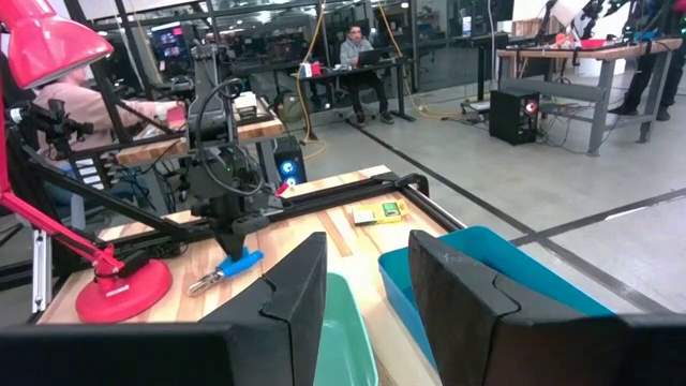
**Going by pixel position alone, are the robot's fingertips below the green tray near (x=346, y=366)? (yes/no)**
No.

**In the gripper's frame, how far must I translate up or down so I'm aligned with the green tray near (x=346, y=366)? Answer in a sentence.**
The gripper should go 0.288 m down.

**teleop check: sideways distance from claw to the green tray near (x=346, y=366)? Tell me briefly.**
Probably 0.004 m to the left.

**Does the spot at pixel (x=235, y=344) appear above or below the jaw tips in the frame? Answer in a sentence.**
The spot at pixel (x=235, y=344) appears below the jaw tips in the frame.

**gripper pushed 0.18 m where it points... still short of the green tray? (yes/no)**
yes

